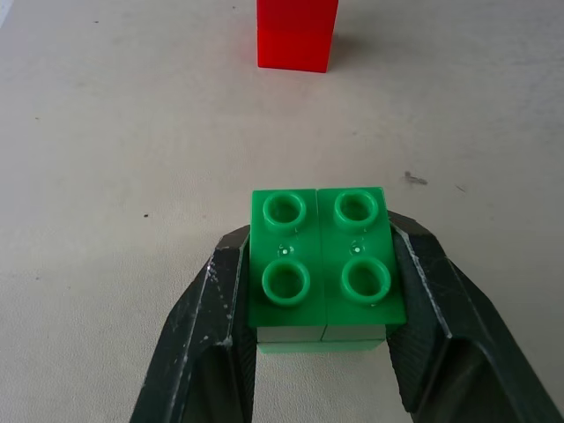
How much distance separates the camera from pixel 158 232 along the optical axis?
0.114 m

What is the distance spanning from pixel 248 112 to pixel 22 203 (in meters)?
0.087

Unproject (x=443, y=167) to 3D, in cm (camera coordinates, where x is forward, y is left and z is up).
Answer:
(13.1, -6.1, 1.7)

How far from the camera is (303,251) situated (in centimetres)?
8.0

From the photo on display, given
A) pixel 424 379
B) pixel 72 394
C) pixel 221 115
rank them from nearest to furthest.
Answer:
pixel 424 379
pixel 72 394
pixel 221 115

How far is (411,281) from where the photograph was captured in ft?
0.233

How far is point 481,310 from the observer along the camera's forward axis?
6.2 cm

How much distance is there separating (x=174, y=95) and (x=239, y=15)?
2.37 inches

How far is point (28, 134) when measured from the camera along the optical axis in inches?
5.15

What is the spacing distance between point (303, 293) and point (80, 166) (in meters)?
0.100

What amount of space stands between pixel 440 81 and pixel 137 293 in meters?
0.149

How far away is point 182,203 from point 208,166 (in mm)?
17

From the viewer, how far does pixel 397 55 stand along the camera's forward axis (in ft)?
0.526

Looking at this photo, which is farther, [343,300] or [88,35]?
[88,35]

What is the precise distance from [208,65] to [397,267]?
12.1 cm

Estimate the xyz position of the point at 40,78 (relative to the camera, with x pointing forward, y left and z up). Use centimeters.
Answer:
(14.4, 10.1, 5.6)

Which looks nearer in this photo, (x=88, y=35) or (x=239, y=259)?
(x=239, y=259)

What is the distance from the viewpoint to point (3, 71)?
14.5 cm

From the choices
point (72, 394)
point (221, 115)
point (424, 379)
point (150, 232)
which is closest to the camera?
point (424, 379)

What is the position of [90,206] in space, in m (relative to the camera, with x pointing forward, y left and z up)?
(0.118, 0.066, 0.002)

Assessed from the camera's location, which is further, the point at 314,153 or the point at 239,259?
the point at 314,153

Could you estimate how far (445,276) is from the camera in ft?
0.218

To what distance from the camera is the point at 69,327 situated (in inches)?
3.97
